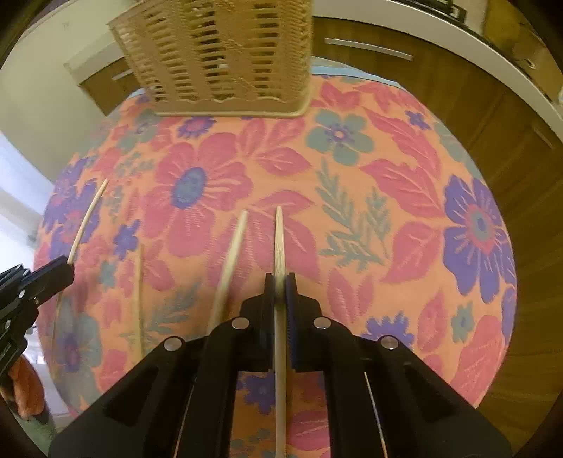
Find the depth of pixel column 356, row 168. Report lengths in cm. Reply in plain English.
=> Roughly 15.9 cm.
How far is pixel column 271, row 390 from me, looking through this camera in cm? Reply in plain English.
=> It's 10.8 cm away.
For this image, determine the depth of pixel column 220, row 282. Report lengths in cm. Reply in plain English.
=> Roughly 13.5 cm.
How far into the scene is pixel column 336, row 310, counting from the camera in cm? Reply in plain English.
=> That's 12.4 cm.
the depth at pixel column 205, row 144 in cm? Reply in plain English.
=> 18.0 cm from the camera.
